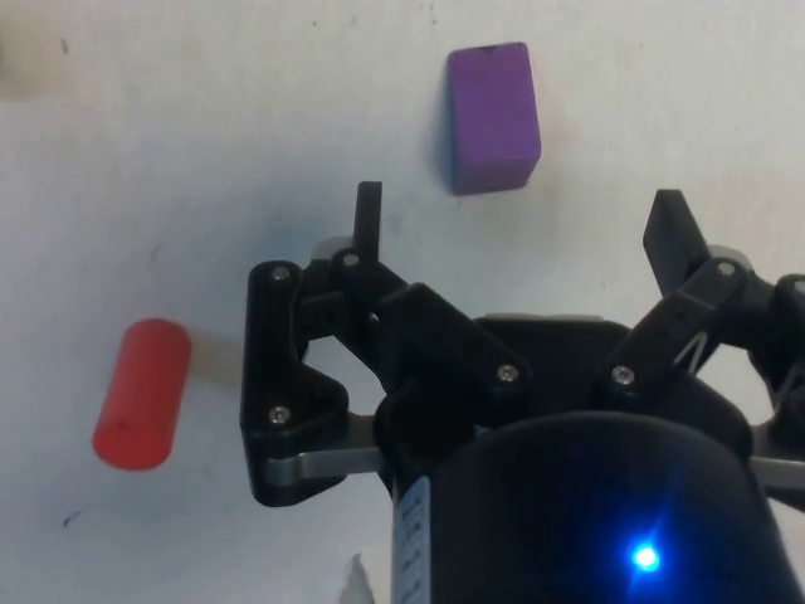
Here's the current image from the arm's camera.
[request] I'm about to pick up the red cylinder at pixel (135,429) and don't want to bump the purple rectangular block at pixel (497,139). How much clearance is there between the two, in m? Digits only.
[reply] 0.132
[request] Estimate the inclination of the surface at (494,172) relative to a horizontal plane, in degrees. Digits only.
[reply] 46
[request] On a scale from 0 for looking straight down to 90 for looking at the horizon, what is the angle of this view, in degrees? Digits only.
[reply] 36
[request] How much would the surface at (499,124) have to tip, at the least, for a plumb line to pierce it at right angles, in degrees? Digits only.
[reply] 40
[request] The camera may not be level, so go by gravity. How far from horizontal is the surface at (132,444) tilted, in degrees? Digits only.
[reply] 2
